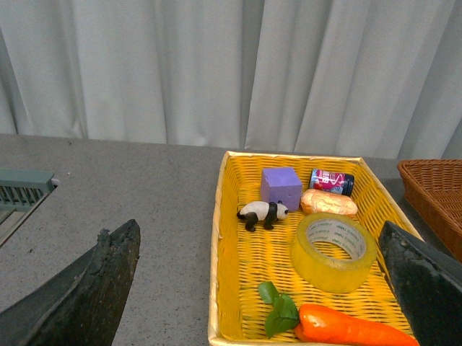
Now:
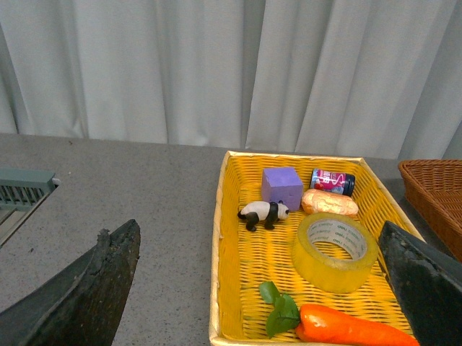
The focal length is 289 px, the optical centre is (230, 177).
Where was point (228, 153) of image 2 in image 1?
[227, 153]
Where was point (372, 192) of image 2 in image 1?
[371, 192]
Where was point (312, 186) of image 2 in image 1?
[312, 186]
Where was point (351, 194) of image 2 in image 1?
[350, 194]
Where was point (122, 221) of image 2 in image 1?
[121, 221]
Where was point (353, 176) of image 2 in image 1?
[352, 176]
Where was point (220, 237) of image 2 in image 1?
[219, 237]
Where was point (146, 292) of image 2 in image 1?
[146, 292]
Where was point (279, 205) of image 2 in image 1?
[278, 205]
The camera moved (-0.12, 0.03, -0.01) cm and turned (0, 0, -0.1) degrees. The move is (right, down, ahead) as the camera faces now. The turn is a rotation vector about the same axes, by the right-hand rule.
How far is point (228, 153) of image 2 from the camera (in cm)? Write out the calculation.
Same point in image 1: (227, 153)
Lens distortion: small
Without the rotation = (227, 153) rotated by (0, 0, 0.1) degrees = (227, 153)
Disparity in x = 227 - 228 = -1 px, too small to triangulate
Depth by eye ≈ 59.4 cm
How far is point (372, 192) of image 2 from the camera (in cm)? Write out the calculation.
Same point in image 1: (371, 192)
Lens distortion: small
Without the rotation = (371, 192) rotated by (0, 0, 0.1) degrees = (371, 192)
Disparity in x = 371 - 372 = -1 px, too small to triangulate
Depth by eye ≈ 51.8 cm
